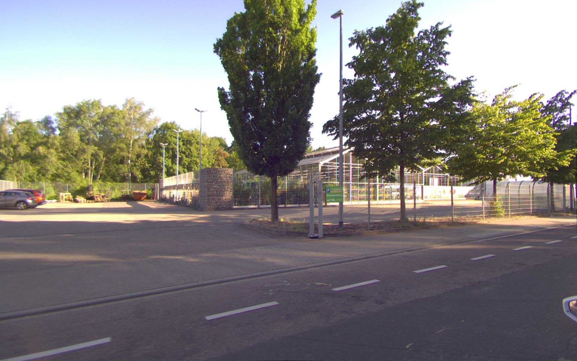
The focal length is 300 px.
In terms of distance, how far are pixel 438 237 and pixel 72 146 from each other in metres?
58.0

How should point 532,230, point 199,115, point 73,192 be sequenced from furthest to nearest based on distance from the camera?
point 73,192, point 199,115, point 532,230

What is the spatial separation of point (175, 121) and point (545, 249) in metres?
59.8

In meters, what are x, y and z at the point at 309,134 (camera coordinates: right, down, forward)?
(0.82, -1.93, 12.48)

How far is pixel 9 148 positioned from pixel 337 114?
170 feet

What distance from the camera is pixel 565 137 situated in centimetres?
1957

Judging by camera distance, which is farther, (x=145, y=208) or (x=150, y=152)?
(x=150, y=152)

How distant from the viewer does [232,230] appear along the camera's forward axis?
9775 mm

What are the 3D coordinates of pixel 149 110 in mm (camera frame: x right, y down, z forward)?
(-24741, -12152, 51774)

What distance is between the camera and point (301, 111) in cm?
1141

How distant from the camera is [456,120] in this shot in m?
10.5

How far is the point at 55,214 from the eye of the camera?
15.2m

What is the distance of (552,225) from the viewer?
1185 cm

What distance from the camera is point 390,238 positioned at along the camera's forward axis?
853cm

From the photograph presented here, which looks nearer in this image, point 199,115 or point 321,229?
point 321,229

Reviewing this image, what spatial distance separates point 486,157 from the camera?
543 inches

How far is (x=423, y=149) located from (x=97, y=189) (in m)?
45.9

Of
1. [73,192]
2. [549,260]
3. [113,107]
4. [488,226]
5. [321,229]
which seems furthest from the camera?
[113,107]

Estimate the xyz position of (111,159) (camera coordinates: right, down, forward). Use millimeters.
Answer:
(-32008, -3977, 52964)

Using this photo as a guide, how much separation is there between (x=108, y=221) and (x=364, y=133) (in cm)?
1115

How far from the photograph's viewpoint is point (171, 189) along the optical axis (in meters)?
37.1

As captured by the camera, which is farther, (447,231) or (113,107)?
(113,107)

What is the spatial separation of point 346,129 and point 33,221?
537 inches
